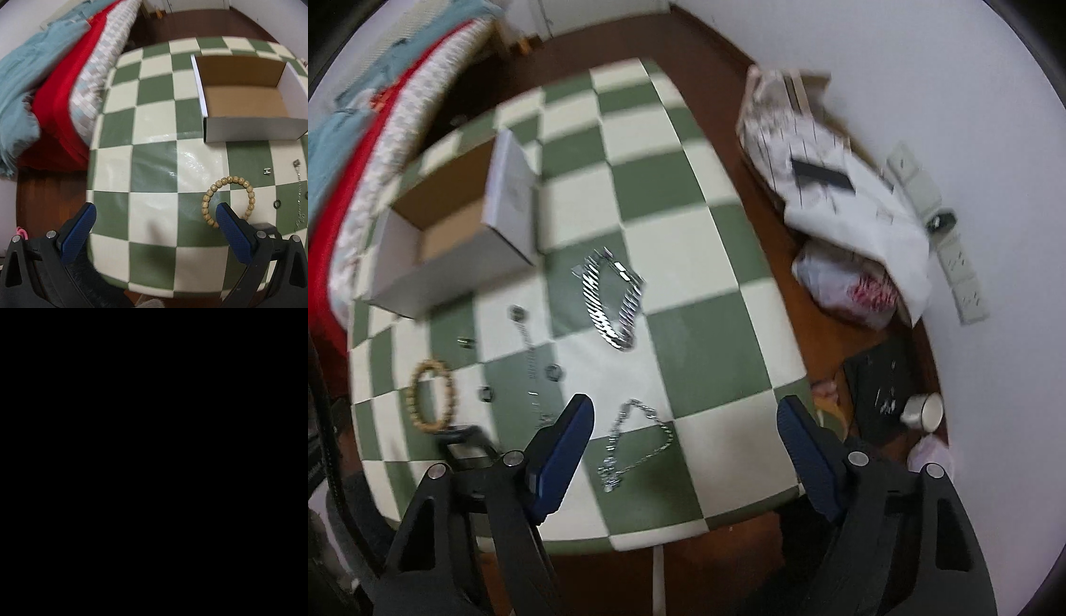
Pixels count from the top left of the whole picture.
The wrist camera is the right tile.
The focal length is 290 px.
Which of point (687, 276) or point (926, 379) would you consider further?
point (926, 379)

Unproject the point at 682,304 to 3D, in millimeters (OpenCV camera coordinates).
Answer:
(-2, -13, 221)

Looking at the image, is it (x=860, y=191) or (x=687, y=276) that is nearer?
(x=687, y=276)

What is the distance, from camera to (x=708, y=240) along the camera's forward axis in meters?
0.234

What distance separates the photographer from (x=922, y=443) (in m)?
0.532

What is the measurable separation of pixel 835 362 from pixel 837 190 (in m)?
0.409

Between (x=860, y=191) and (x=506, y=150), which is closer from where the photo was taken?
(x=506, y=150)

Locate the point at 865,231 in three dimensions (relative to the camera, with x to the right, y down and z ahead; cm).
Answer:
(33.7, -17.0, 45.3)

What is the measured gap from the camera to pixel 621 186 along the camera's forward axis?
24.7 cm

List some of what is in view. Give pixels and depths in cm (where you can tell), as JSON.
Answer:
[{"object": "small pendant", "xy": [518, 313], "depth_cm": 21.8}, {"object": "cup", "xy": [924, 412], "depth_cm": 49.9}, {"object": "thin silver chain", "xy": [635, 445]}, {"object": "plastic bag", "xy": [852, 289], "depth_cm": 54.4}, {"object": "white cloth", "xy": [844, 199], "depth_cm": 52.2}, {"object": "broad silver link bracelet", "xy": [611, 303]}]

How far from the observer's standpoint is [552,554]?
0.562 feet

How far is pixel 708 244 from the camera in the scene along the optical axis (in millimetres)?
233

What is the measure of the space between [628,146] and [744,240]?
15.8cm

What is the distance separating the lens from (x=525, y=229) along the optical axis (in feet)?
0.714

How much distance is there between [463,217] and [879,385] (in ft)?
2.873

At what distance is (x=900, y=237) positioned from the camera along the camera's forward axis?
17.52 inches

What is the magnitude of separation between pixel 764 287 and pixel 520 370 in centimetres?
20.8

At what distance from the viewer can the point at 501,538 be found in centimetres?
4.2
